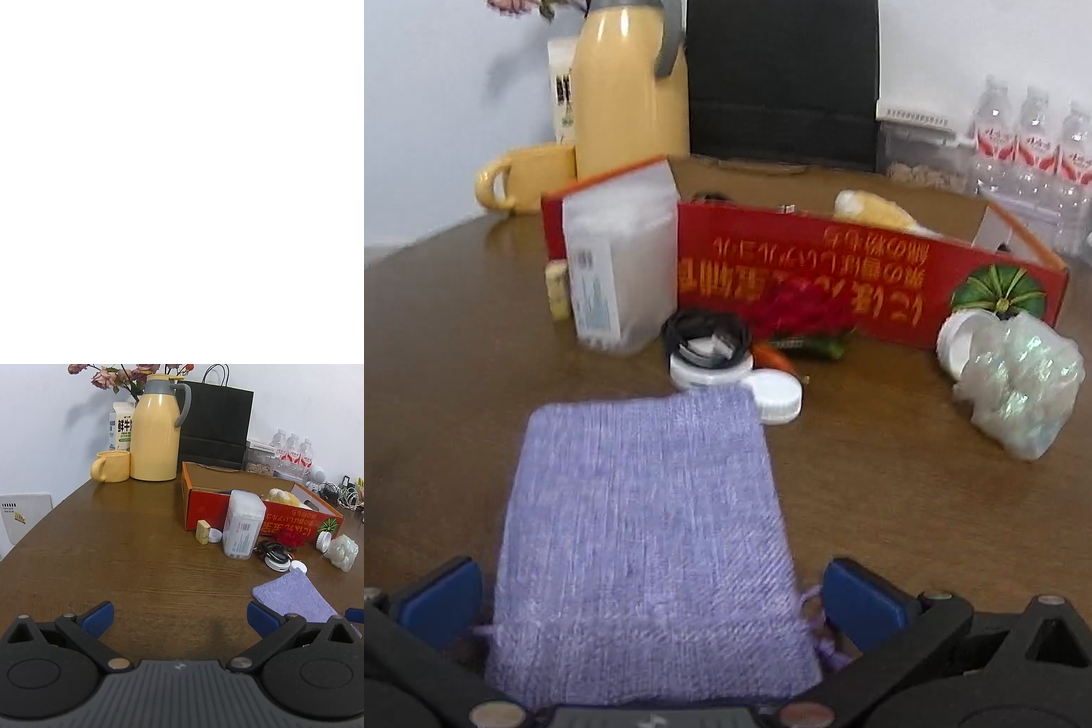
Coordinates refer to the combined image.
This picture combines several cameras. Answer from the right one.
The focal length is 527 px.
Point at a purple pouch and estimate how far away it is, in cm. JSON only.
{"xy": [647, 536], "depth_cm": 17.3}
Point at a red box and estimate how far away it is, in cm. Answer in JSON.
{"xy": [866, 275], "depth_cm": 26.7}
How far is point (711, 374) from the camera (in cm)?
24.3
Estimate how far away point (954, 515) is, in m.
0.179
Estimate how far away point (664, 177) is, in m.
0.465
